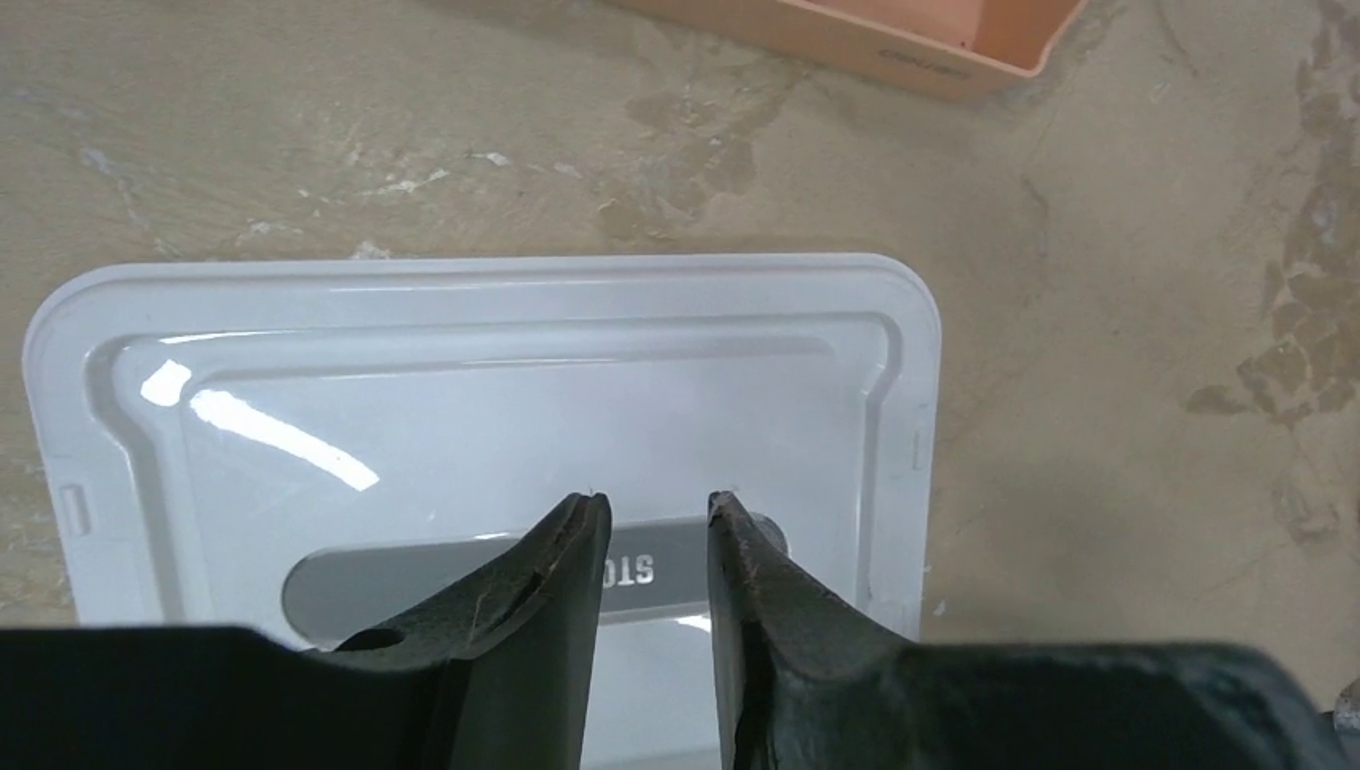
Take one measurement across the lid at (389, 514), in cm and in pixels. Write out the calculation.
True span ≈ 29.5 cm
Edge pixels: (58, 519), (926, 508)
Span in the image = √((926 - 58)² + (519 - 508)²) = 868 px
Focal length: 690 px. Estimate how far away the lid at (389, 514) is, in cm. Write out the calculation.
Distance = focal length × true span / span in the image = 690 × 29.5 / 868 = 23.5 cm
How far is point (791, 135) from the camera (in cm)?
23.9
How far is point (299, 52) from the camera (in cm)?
20.4
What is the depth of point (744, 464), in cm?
25.2
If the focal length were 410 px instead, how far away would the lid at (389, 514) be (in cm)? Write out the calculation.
Distance = focal length × true span / span in the image = 410 × 29.5 / 868 = 13.9 cm
